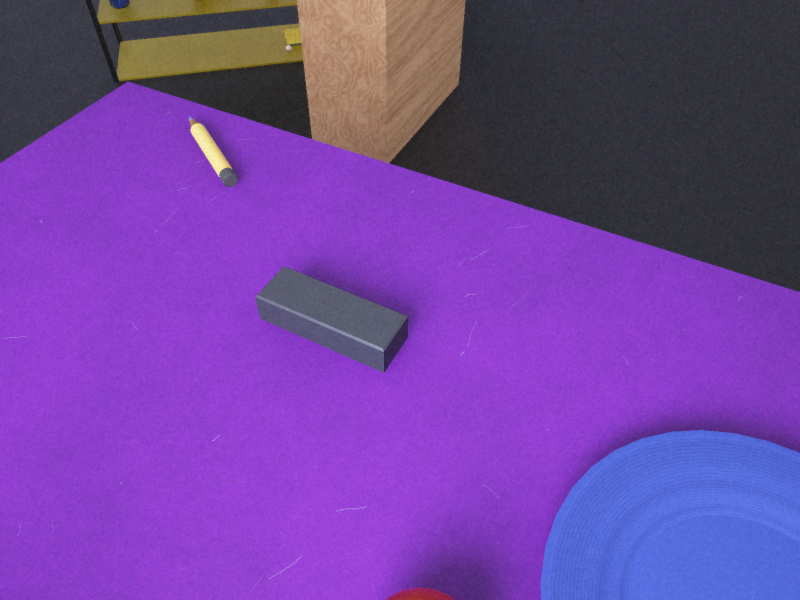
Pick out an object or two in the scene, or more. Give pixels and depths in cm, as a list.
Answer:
- marker (213,154): 59.1 cm

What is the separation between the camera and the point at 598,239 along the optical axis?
1.762ft

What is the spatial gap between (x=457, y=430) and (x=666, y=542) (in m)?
0.136

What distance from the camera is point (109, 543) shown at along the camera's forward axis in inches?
14.30

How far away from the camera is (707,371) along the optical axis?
44.6 centimetres

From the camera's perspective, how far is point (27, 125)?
2.005 meters

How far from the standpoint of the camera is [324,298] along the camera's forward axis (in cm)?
45.4

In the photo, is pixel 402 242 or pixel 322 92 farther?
pixel 322 92

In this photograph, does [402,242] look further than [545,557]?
Yes

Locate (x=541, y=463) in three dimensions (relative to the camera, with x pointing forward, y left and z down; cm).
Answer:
(39.8, -8.8, 10.2)

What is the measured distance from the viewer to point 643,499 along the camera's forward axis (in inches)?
14.65

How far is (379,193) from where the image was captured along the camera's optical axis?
1.890 feet

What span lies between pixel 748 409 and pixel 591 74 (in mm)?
2057

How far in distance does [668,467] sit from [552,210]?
4.686 ft

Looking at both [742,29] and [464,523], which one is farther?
[742,29]

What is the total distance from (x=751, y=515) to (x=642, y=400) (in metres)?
0.092

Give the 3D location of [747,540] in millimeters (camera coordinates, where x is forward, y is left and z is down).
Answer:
(363, -197, 136)

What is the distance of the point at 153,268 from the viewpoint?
51.1cm
